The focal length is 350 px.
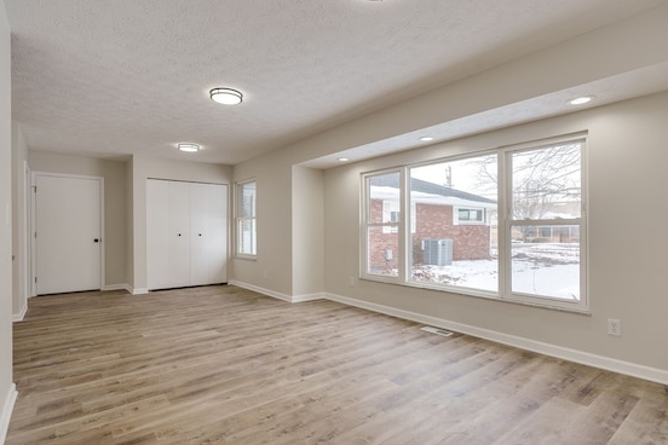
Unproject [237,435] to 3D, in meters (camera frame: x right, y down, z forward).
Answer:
(-0.54, 1.20, 1.95)

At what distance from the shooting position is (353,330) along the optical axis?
4.00 m

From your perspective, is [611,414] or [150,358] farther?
[150,358]

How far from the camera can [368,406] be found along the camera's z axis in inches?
90.3

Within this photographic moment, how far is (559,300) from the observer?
3239 mm

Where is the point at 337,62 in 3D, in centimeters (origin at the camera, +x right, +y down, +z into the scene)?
(2, -127, 279)

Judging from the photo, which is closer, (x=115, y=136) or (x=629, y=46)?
(x=629, y=46)

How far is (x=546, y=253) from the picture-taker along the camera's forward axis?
336 cm

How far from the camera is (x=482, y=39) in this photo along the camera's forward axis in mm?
2480

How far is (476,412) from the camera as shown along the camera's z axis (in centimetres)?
224

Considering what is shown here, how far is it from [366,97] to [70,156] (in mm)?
5619

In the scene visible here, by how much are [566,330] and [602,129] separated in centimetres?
175

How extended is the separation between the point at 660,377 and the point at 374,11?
3321mm

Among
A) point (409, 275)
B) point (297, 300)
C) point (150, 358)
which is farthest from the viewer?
point (297, 300)

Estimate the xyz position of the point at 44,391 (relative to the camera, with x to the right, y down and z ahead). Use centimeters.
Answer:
(-206, 120, 242)

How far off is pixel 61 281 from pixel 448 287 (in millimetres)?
6450

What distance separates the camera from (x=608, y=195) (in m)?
2.95

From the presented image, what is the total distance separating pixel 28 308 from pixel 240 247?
343 centimetres

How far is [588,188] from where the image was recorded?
3.07 m

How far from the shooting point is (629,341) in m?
2.83

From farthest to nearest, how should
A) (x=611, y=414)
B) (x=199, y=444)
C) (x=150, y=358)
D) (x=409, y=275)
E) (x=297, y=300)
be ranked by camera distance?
(x=297, y=300), (x=409, y=275), (x=150, y=358), (x=611, y=414), (x=199, y=444)

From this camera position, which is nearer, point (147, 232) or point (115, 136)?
point (115, 136)

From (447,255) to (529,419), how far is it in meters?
2.21
